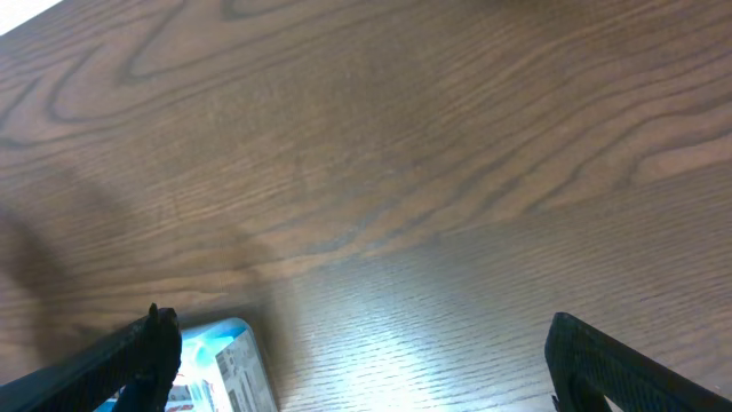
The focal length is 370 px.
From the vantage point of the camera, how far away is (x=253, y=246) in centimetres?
35.7

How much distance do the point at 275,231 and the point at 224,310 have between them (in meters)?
0.099

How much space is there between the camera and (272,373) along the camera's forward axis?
0.358 m

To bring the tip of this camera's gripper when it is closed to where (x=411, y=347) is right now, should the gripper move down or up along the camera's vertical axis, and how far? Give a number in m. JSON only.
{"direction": "down", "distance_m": 0.090}

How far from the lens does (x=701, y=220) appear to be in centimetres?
26.6

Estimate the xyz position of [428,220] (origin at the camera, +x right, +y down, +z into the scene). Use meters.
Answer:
(0.055, 0.013, 0.314)

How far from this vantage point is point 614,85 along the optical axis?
0.902 feet

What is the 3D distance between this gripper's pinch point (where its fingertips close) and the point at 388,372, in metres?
0.263

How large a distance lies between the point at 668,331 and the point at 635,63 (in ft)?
0.659

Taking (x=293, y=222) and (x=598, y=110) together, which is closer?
(x=598, y=110)

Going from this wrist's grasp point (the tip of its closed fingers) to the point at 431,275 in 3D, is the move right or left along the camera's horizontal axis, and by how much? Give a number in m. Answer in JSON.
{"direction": "right", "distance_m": 0.059}

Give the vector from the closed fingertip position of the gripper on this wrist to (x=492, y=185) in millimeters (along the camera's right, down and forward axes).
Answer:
(105, -50, 205)

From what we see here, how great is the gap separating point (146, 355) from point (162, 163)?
1.123ft

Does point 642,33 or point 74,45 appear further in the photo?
point 74,45

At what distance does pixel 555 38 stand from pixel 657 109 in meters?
0.090

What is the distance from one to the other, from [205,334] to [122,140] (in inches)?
8.71

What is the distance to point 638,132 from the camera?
273mm

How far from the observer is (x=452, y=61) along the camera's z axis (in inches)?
11.90

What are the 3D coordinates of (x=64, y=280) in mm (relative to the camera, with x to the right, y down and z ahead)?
(-339, 87, 417)

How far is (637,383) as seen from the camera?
0.065 metres

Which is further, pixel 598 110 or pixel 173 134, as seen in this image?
pixel 173 134

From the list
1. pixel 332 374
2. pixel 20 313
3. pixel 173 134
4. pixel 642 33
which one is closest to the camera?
pixel 642 33

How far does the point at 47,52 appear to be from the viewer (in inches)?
15.88

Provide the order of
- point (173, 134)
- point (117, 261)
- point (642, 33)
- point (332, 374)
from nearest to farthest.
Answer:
1. point (642, 33)
2. point (332, 374)
3. point (173, 134)
4. point (117, 261)

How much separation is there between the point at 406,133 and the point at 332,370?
22.5 cm

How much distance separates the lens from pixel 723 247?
0.866 feet

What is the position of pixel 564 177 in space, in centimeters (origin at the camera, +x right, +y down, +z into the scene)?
(15.7, -2.1, 28.7)
